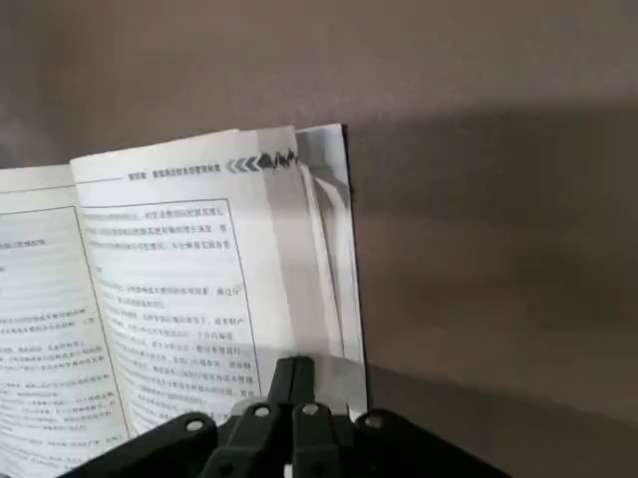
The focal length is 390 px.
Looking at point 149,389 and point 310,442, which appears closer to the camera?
point 310,442

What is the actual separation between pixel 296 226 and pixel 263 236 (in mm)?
13

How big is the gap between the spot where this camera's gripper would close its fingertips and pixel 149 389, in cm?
7.7

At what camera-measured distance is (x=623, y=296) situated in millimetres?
95

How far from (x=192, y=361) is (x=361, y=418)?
87mm

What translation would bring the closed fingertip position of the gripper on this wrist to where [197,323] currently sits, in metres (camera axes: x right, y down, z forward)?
(-0.042, -0.021, 0.002)

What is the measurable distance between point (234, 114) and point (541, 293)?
0.425 feet

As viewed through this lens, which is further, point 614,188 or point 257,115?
point 257,115

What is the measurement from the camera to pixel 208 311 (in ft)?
0.508

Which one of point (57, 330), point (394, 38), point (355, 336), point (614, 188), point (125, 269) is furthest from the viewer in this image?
point (57, 330)

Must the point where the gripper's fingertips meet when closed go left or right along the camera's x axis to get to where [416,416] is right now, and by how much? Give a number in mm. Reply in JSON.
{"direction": "right", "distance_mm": 44}

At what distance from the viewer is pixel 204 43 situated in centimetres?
15.8

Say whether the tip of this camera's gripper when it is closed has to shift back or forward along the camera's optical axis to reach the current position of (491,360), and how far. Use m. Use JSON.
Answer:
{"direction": "back", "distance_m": 0.037}

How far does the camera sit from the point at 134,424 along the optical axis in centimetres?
19.9

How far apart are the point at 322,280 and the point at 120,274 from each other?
3.72 inches

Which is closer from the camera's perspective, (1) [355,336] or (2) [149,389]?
(1) [355,336]

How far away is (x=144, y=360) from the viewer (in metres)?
0.176

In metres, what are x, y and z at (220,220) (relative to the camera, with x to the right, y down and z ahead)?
(-0.037, -0.008, 0.144)

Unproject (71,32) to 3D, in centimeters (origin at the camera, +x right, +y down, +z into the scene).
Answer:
(-13.2, -11.1, 20.4)

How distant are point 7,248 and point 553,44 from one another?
0.777ft

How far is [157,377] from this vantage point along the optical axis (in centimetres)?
17.5

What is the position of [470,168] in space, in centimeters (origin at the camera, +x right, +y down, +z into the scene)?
(4.3, -2.1, 11.0)

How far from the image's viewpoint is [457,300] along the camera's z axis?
0.121 m

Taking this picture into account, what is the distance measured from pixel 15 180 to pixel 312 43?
0.527ft

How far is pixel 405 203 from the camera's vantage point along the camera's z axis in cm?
12.4

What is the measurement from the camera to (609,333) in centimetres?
9.9

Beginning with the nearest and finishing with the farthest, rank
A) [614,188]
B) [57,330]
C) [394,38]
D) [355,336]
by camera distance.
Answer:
[614,188] → [394,38] → [355,336] → [57,330]
